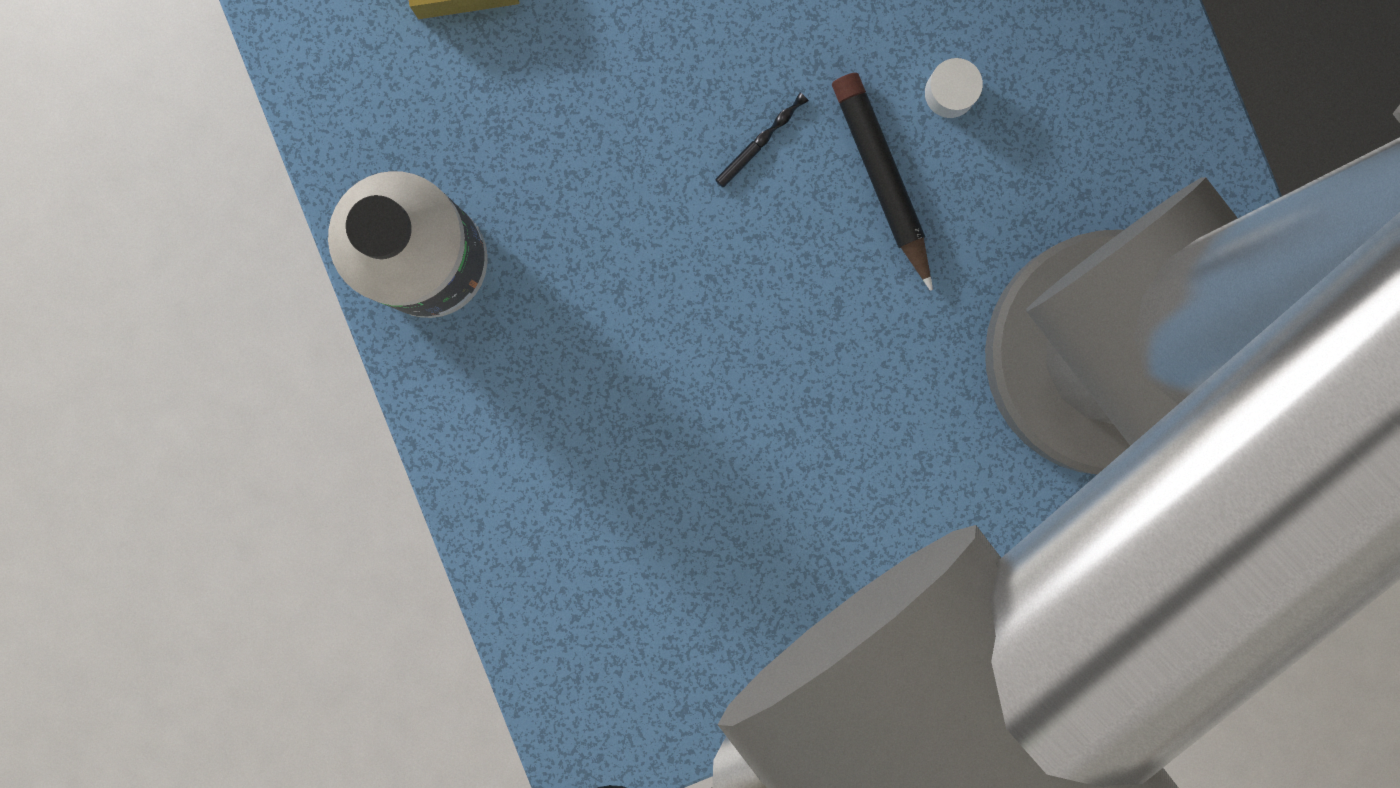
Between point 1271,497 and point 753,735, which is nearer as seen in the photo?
point 1271,497

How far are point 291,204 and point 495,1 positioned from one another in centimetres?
94.7

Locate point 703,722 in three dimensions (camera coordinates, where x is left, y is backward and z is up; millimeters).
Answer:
(-2, -1026, -189)

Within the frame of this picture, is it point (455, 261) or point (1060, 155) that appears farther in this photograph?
point (1060, 155)

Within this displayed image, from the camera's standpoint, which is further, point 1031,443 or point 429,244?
point 1031,443

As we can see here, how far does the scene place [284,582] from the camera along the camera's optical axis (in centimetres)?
190.3

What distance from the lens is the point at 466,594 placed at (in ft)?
3.372

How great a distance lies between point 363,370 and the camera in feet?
6.261

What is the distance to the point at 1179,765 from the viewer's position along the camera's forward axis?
1.898 meters

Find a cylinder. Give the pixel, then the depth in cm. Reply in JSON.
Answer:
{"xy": [953, 88], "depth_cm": 100.7}

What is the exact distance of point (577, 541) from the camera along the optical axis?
1.028 metres

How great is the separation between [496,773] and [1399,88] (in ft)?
3.824

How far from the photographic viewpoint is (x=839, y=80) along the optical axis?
3.341 ft

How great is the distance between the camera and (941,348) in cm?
103.0

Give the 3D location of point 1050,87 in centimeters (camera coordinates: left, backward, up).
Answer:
(-20.3, -103.4, 17.7)

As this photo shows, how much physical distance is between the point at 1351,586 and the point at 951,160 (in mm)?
561

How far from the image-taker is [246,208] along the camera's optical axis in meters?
1.912

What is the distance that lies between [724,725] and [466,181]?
53.9 centimetres
